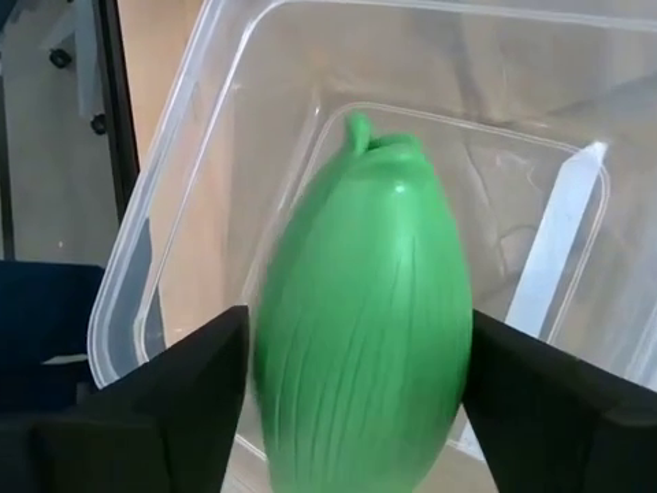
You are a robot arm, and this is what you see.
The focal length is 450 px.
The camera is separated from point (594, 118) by 161 mm.
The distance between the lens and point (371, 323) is 77 mm.
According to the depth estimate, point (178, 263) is 177 mm from the camera.
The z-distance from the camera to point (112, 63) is 280 mm.
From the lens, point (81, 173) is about 1590 mm away.
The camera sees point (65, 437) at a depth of 38 mm.
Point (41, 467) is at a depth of 36 mm.
